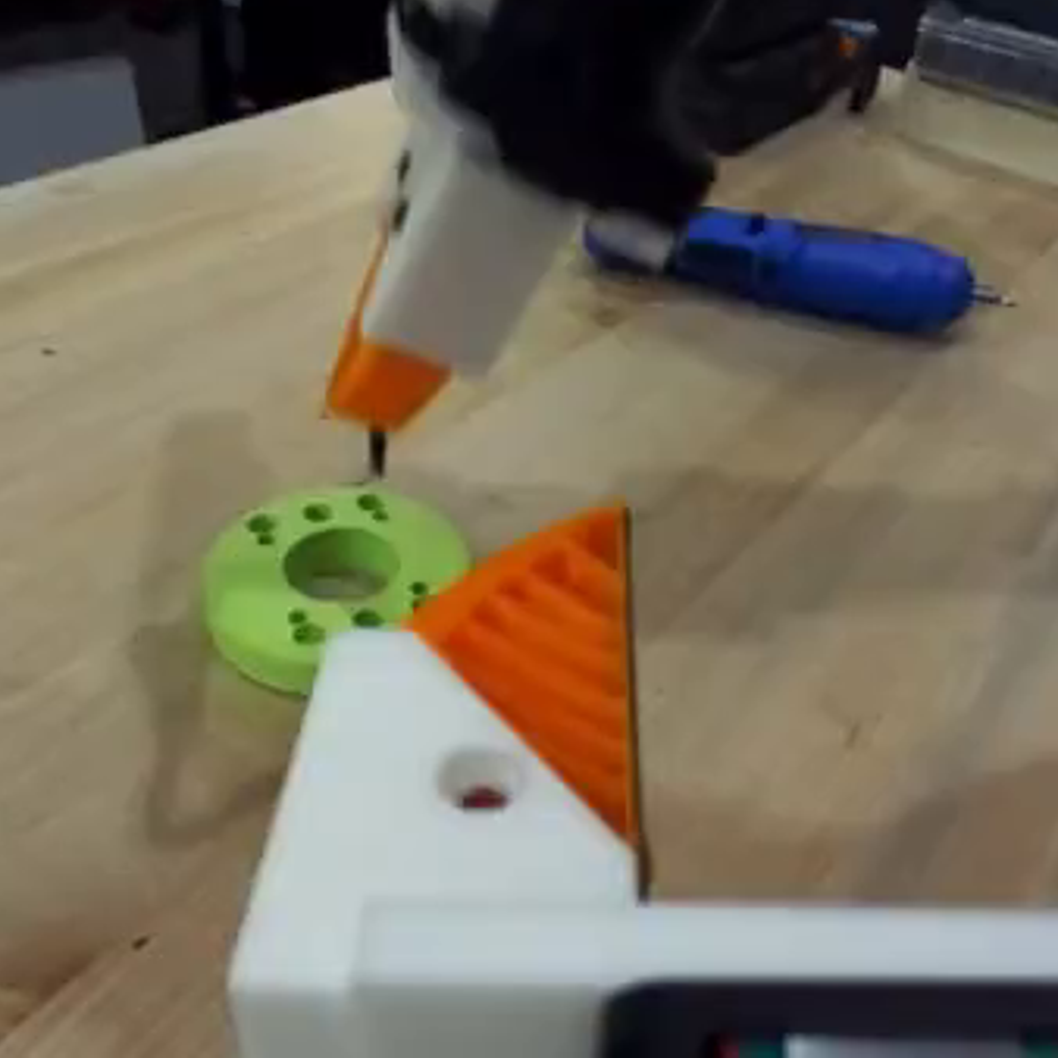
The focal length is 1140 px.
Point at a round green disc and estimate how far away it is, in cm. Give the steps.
Pixel: (330, 561)
Edges: (217, 649), (411, 501)
Size in the image = sqrt((411 - 217)^2 + (649 - 501)^2) = 244 px
True size ≈ 8.7 cm
Distance from the camera = focal length * true size / size in the image = 1140 * 8.7 / 244 = 40.6 cm
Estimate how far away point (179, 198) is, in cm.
63.1
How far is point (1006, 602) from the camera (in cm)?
45.0
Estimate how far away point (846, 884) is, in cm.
33.7
